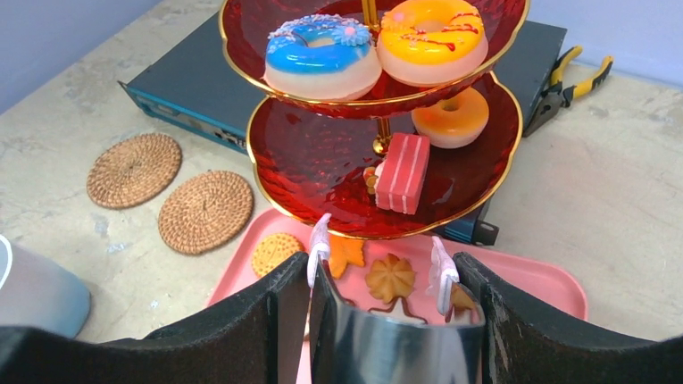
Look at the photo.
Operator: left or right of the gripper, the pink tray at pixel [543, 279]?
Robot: From what I can see, right.
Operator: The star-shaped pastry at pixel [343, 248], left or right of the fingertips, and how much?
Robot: 3.7 centimetres to the left, more or less.
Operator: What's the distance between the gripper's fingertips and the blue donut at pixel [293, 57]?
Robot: That's about 13.1 centimetres.
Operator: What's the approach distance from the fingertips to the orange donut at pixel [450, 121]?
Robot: Still 18.5 centimetres.
